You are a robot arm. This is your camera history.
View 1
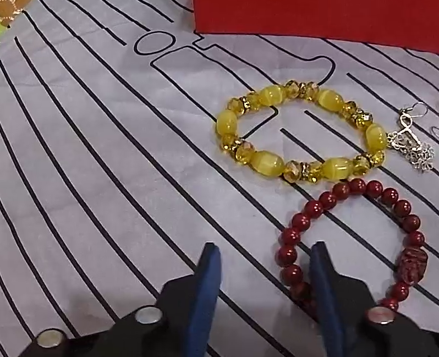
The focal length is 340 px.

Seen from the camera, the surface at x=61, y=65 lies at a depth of 193 millimeters.
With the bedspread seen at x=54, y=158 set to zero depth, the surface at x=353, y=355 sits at -91 millimeters.
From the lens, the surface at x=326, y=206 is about 135 millimeters away.
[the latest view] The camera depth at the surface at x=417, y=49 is 184 millimeters.
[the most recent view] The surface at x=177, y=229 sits 138 millimeters from the camera.
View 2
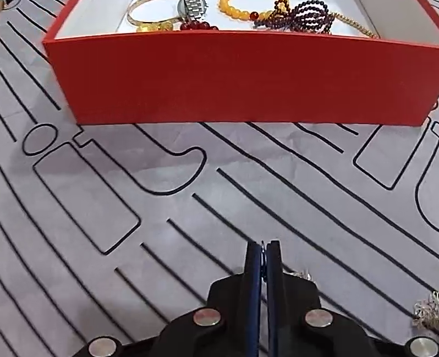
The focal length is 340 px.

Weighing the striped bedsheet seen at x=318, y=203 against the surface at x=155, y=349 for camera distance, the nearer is the surface at x=155, y=349.
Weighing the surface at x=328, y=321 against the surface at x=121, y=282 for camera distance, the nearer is the surface at x=328, y=321.
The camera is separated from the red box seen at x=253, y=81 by 169 millimeters.
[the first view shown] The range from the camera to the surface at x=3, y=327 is 116 millimeters.
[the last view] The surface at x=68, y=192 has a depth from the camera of 177 millimeters.
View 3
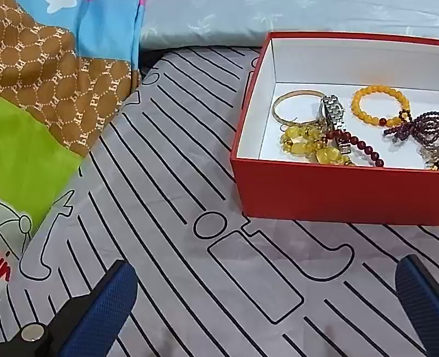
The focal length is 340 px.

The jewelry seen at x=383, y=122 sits 292 millimeters from the camera.
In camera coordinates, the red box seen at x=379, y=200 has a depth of 209 millimeters.
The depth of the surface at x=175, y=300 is 229 millimeters.
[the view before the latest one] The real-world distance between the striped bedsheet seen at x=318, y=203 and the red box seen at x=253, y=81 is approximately 72 millimeters.
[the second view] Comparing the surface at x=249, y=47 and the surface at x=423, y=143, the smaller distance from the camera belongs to the surface at x=249, y=47.
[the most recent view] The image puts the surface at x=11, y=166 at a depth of 290 millimeters.
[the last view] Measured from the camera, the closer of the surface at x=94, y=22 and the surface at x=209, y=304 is the surface at x=209, y=304.
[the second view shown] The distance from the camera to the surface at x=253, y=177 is 180 millimeters.
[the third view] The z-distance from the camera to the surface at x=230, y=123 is 335 millimeters.
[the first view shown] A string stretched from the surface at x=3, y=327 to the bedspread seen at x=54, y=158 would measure 86 millimeters.
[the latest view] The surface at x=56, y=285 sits 246 millimeters from the camera.
